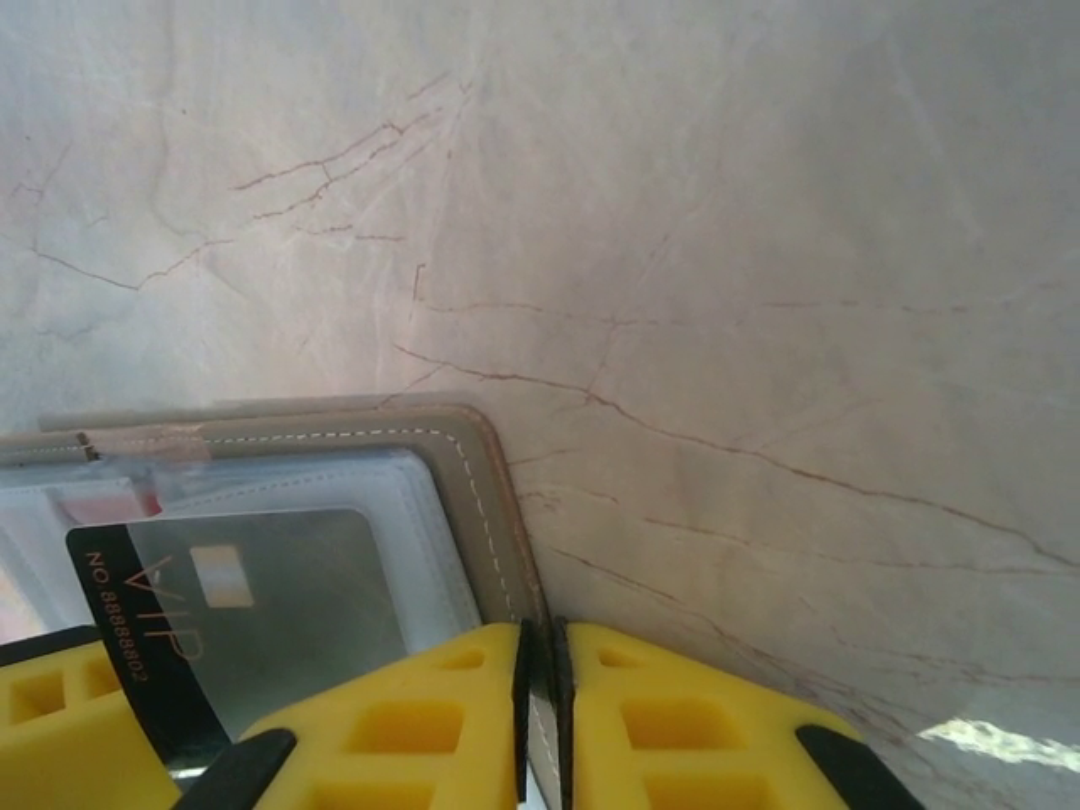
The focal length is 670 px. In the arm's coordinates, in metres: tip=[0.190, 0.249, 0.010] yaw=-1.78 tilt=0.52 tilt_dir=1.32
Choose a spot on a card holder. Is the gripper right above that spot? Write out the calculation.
Card holder: at (480, 490)
Going straight down, the gripper lands at: (544, 654)
Error right in the image ≈ -0.010 m
Error up in the image ≈ 0.023 m
Image right, in the arm's axes = (cos(yaw), sin(yaw)) = (cos(-1.78), sin(-1.78)) = (-0.208, -0.978)
Image up, in the arm's axes = (-sin(yaw), cos(yaw)) = (0.978, -0.208)
Move = error right × image right + error up × image up = -0.010 × (-0.208, -0.978) + 0.023 × (0.978, -0.208) = (0.025, 0.005) m
Goal = tip + move = (0.190, 0.249) + (0.025, 0.005) = (0.215, 0.254) m
Distance to move = √(0.025² + 0.005²) = 0.025 m
Lined up (within 0.02 m)? 0.025 ≥ 0.02, so no
